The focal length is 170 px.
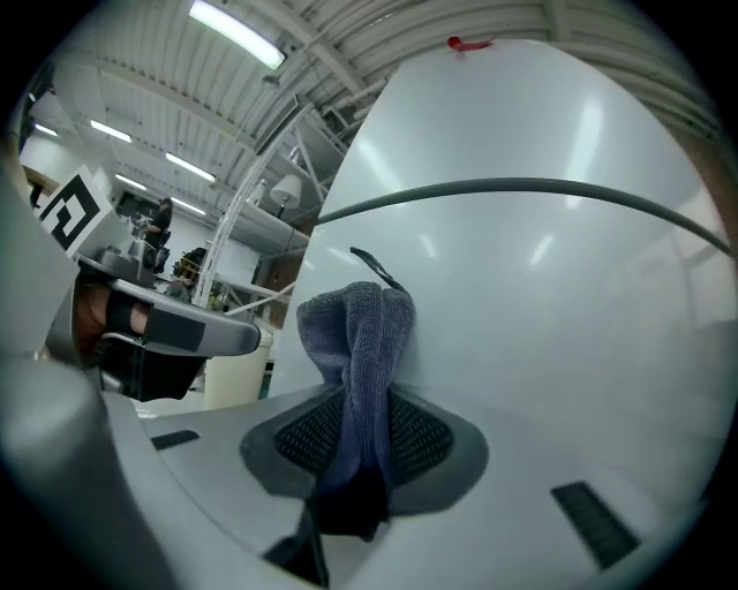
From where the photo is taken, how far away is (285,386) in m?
0.18

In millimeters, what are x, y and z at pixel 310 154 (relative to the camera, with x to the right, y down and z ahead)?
(-512, -1282, 1252)

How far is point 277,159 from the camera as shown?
87.9cm

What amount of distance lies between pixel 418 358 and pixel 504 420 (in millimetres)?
63

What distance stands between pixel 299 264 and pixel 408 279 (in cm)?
145.9

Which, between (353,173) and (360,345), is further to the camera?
(353,173)

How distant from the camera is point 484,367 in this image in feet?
0.28

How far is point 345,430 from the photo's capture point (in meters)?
0.09

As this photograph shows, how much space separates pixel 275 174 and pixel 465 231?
1.45 metres

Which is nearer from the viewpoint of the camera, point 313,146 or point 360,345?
point 360,345

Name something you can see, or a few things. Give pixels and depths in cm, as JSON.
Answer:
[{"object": "cloth", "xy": [355, 328], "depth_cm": 10.0}]

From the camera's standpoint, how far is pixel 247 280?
112.4 centimetres

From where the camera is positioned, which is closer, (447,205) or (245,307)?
(447,205)

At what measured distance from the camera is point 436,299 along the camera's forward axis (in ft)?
0.36

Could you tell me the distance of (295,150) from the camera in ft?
3.29

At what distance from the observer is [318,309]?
112 millimetres

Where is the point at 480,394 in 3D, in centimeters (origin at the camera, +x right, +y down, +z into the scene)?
(6.3, 5.4, 8.2)

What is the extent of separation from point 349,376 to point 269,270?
2.01m
